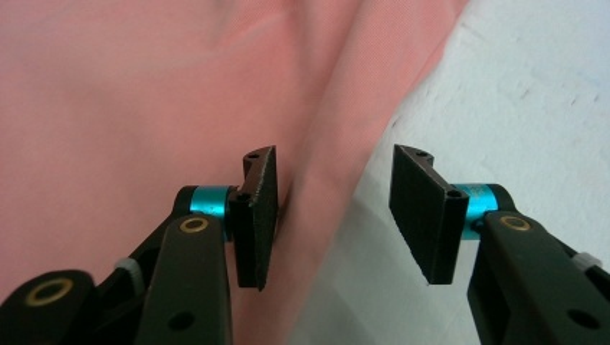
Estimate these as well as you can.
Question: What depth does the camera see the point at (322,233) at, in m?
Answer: 0.111 m

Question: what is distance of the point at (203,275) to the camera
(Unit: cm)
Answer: 5.4 cm

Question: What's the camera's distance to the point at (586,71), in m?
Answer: 0.140 m

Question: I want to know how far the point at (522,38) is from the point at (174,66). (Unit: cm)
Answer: 16.1 cm

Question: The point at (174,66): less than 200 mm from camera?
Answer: yep

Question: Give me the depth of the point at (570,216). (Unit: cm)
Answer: 11.3 cm

